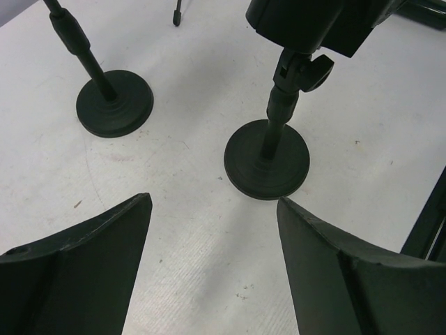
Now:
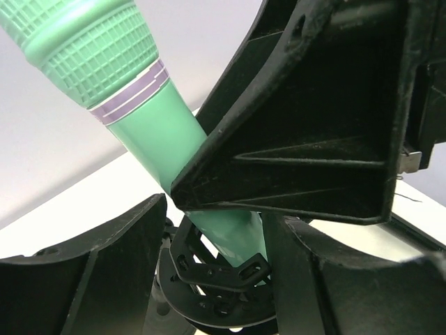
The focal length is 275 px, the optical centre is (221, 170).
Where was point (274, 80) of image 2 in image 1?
moved
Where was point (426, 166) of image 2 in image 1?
moved
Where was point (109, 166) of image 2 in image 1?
out of view
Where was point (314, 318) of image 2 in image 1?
on the gripper
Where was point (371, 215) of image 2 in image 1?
moved
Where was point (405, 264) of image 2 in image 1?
on the gripper
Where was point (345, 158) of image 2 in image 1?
moved
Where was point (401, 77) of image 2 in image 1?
moved
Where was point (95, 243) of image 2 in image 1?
on the gripper
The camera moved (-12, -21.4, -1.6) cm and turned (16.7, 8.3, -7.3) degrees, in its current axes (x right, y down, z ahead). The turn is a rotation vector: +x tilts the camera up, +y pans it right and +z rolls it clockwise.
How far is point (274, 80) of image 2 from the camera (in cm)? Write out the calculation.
In image 1: it moved, so can't triangulate
Depth by eye ≈ 7.5 cm
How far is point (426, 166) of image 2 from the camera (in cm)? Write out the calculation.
In image 1: it moved, so can't triangulate
Depth by eye ≈ 9.6 cm
